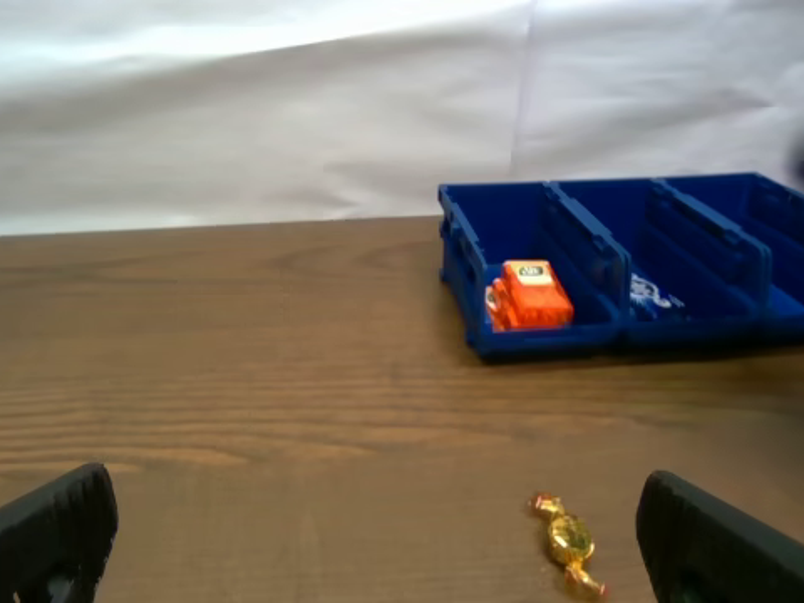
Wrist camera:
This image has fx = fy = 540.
Query: How far the fingers are from the blue pack at (650, 293)? Tell me briefly.
Result: Distance is 404 mm.
